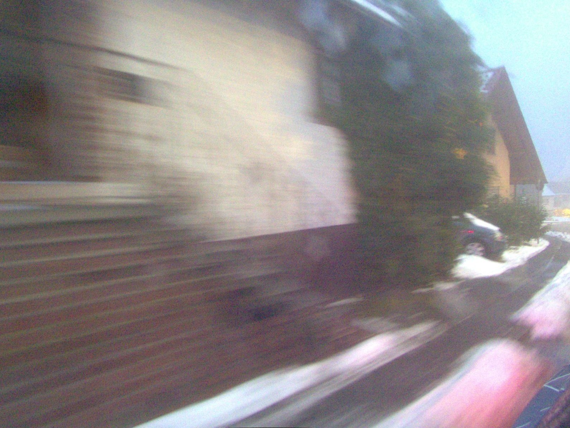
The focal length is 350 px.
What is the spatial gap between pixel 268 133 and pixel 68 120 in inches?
86.0

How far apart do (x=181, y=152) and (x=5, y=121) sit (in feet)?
5.31

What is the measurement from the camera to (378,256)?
5.44m

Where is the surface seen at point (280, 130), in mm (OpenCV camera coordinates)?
(-56, -1036, 4518)

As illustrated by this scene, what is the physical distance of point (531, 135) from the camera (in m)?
17.9

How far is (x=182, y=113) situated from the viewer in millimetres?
3622

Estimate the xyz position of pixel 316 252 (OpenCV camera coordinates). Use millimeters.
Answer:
(428, 512, 4896)

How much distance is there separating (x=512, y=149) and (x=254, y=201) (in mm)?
19677

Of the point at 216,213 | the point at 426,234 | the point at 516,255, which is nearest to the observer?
the point at 216,213

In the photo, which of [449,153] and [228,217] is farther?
[449,153]

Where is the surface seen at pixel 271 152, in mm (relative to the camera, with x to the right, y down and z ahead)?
(-170, -749, 4454)

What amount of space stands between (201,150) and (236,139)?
1.67ft

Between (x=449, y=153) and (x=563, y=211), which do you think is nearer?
(x=449, y=153)

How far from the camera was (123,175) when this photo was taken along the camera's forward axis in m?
3.27

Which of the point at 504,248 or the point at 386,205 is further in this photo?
the point at 504,248

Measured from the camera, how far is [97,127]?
3089 millimetres

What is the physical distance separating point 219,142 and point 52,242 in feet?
7.70

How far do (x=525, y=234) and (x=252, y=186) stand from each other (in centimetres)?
1463

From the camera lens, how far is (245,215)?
4118mm

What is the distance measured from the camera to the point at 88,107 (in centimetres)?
314

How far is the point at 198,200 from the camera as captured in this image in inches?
148

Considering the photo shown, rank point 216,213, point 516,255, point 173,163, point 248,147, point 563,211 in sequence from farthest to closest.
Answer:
point 563,211 > point 516,255 > point 248,147 > point 216,213 > point 173,163

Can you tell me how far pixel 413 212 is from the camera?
223 inches
